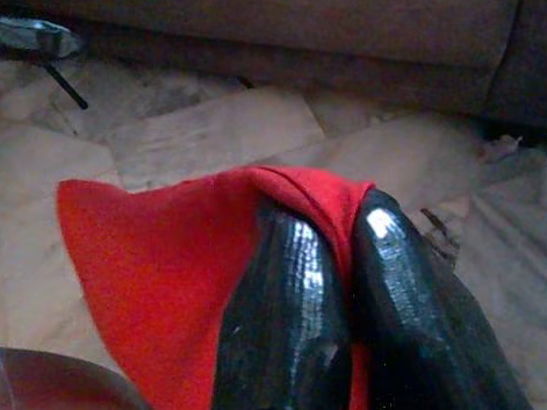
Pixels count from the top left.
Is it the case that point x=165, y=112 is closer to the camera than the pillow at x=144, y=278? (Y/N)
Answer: N
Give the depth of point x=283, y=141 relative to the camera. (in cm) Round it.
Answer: Around 116cm.
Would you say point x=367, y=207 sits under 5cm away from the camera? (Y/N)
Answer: N
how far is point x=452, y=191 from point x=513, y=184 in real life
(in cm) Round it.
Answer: Roughly 13cm in a straight line.
